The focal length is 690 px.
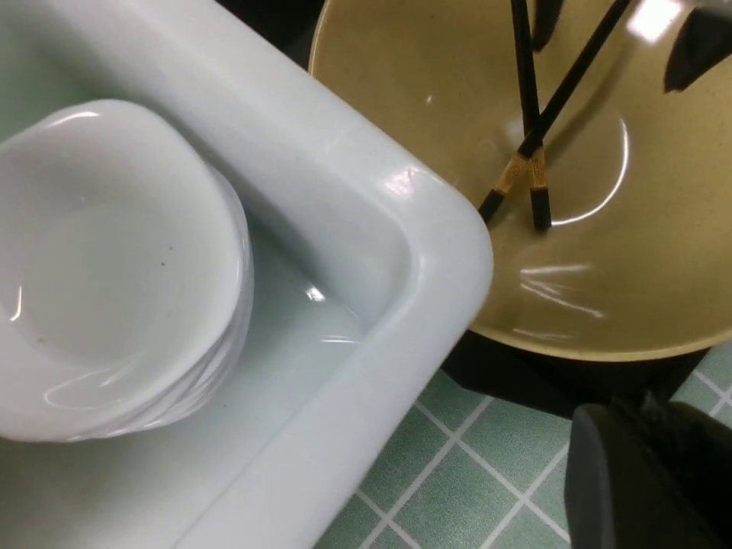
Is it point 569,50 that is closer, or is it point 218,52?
point 218,52

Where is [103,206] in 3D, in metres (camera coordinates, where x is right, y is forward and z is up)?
(-0.113, 0.298, 0.029)

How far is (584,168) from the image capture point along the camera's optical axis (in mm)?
348

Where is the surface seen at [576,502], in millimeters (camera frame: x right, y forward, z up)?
(34, 111, -37)

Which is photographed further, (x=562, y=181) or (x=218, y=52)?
(x=562, y=181)

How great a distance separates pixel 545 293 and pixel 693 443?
0.22 metres

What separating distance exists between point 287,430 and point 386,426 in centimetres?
2.7

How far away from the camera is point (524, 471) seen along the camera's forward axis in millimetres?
309

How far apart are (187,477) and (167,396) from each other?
2.99 inches

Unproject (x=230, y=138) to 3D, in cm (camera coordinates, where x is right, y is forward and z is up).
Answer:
(-5.0, 25.7, 5.1)

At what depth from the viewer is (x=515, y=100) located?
1.174ft

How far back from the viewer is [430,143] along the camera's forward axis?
338mm

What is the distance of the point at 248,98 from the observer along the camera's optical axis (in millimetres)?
214

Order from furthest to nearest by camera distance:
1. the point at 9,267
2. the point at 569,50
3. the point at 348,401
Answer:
the point at 569,50 > the point at 9,267 > the point at 348,401

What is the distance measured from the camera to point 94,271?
11.57 inches

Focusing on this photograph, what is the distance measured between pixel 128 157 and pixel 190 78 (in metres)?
0.07

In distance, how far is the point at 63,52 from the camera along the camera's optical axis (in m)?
0.35

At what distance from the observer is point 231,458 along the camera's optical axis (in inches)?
12.82

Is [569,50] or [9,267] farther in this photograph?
[569,50]

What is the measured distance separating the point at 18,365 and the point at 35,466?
82 millimetres

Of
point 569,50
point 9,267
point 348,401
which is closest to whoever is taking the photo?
point 348,401

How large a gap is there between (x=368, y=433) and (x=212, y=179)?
0.14 m

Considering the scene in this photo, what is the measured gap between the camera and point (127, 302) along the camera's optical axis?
0.29 meters
